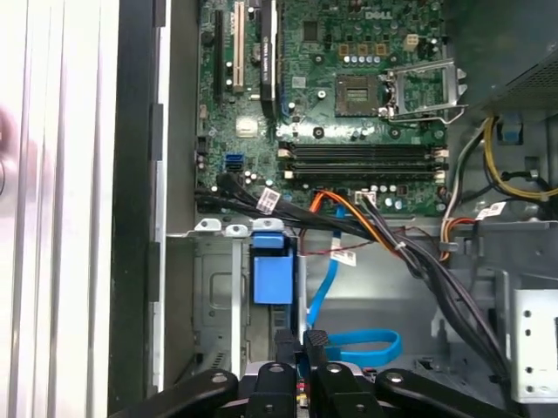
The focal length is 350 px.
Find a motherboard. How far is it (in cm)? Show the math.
Pixel: (295, 99)
Opposite edges: (199, 107), (435, 107)
Size in pixels = 435 − 199 = 236 px
Actual size ≈ 22.5 cm
Depth = focal length × actual size ÷ size in pixels = 350 × 22.5 ÷ 236 = 33.4 cm
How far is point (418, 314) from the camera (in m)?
0.345
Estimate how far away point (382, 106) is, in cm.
34.0
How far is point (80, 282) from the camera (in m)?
0.355
